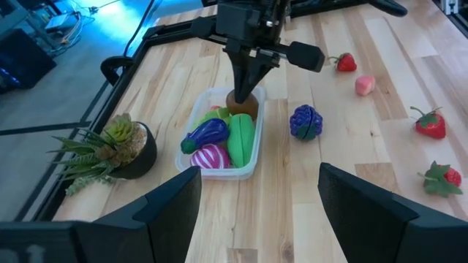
Query: Would a 0.2 m advance of the TCP along its approach vector fall short of the brown kiwi-like toy fruit? (yes/no)
Result: Yes
Query: How far off is the ball at pixel (210, 157) from the hand's fingertips, in m? Reply in plain English.
Result: roughly 0.239 m
Query: From the fingertips, how far forward (along the gripper axis) is the purple eggplant at pixel (210, 132), in m? Reply in plain English.
Result: The purple eggplant at pixel (210, 132): 0.228 m.
Query: With a tolerance of 0.03 m, is the gripper pointed at the purple eggplant at pixel (210, 132)? (yes/no)
Result: No
